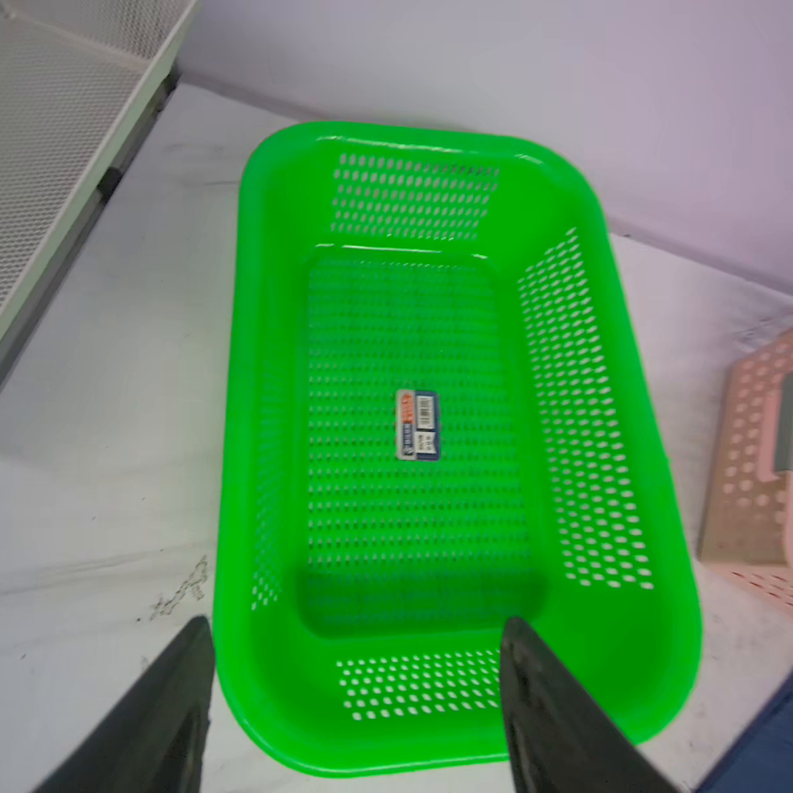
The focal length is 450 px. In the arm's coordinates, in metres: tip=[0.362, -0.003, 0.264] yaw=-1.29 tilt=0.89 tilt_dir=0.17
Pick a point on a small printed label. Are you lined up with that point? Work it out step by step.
Small printed label: pixel (414, 403)
Where the gripper would land if lowered straight down: (308, 618)
Gap right in the image ≈ 0.079 m
Gap up in the image ≈ 0.147 m
Image right, in the arm's axes = (cos(yaw), sin(yaw)) = (cos(-1.29), sin(-1.29)) = (0.277, -0.961)
Image up, in the arm's axes = (-sin(yaw), cos(yaw)) = (0.961, 0.277)
Move = gap right · image right + gap up · image up = 0.079 · (0.277, -0.961) + 0.147 · (0.961, 0.277) = (0.163, -0.035) m
Goal = tip + move = (0.362, -0.003) + (0.163, -0.035) = (0.525, -0.038) m
Length of the move = √(0.163² + (-0.035)²) = 0.167 m
Lined up (within 0.02 m)? 0.167 ≥ 0.02, so no
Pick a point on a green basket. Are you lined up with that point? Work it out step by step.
Green basket: pixel (427, 265)
Where the gripper would land if lowered straight down: (308, 618)
Gap right in the image ≈ 0.097 m
Gap up in the image ≈ 0.272 m
Image right, in the arm's axes = (cos(yaw), sin(yaw)) = (cos(-1.29), sin(-1.29)) = (0.277, -0.961)
Image up, in the arm's axes = (-sin(yaw), cos(yaw)) = (0.961, 0.277)
Move = gap right · image right + gap up · image up = 0.097 · (0.277, -0.961) + 0.272 · (0.961, 0.277) = (0.288, -0.018) m
Goal = tip + move = (0.362, -0.003) + (0.288, -0.018) = (0.650, -0.021) m
Length of the move = √(0.288² + (-0.018)²) = 0.289 m
Lined up (within 0.02 m)? 0.289 ≥ 0.02, so no
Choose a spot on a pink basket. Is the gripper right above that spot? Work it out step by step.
Pink basket: pixel (771, 538)
Where the gripper would land if lowered straight down: (308, 618)
Gap right in the image ≈ 0.307 m
Gap up in the image ≈ 0.044 m
Image right, in the arm's axes = (cos(yaw), sin(yaw)) = (cos(-1.29), sin(-1.29)) = (0.277, -0.961)
Image up, in the arm's axes = (-sin(yaw), cos(yaw)) = (0.961, 0.277)
Move = gap right · image right + gap up · image up = 0.307 · (0.277, -0.961) + 0.044 · (0.961, 0.277) = (0.127, -0.283) m
Goal = tip + move = (0.362, -0.003) + (0.127, -0.283) = (0.489, -0.286) m
Length of the move = √(0.127² + (-0.283)²) = 0.310 m
Lined up (within 0.02 m)? 0.310 ≥ 0.02, so no
